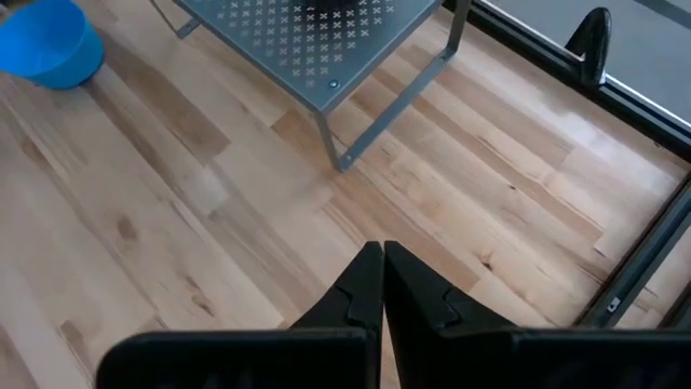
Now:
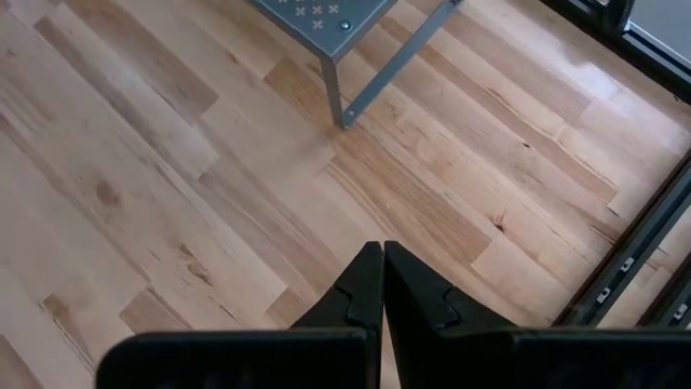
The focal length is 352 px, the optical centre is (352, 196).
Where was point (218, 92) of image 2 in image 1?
[230, 138]
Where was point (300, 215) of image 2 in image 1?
[299, 251]
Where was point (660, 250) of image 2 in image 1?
[648, 291]
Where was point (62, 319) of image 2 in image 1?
[76, 346]
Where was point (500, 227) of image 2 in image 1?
[488, 265]
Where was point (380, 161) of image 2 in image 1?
[374, 202]
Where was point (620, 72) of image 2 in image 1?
[601, 120]
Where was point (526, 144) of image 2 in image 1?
[512, 186]
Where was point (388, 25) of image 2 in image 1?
[384, 79]
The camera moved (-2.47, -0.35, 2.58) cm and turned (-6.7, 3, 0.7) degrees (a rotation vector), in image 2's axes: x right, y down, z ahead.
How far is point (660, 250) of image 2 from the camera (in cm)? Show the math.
Same point in image 1: (648, 291)
Lens distortion: small
Corrected for the turn = (648, 291) rotated by (6.7, -3, -0.7) degrees = (612, 242)
Parallax in x = 612 − 660 = -48 px
Pixels from centre = 612 − 352 = 260 px
Depth = (focal length × move right − pixels from centre × move ahead) ÷ parallax = (352 × (-2.47) − 260 × 2.58) ÷ (-48) = (-869.44 − 670.8) ÷ (-48) = -1540.24 ÷ (-48) = 32.1 cm
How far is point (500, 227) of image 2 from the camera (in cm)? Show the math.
Same point in image 1: (488, 265)
Lens distortion: small
Corrected for the turn = (488, 265) rotated by (6.7, -3, -0.7) degrees = (466, 221)
Parallax in x = 466 − 500 = -34 px
Pixels from centre = 466 − 352 = 114 px
Depth = (focal length × move right − pixels from centre × move ahead) ÷ parallax = (352 × (-2.47) − 114 × 2.58) ÷ (-34) = (-869.44 − 294.12) ÷ (-34) = -1163.56 ÷ (-34) = 34.2 cm
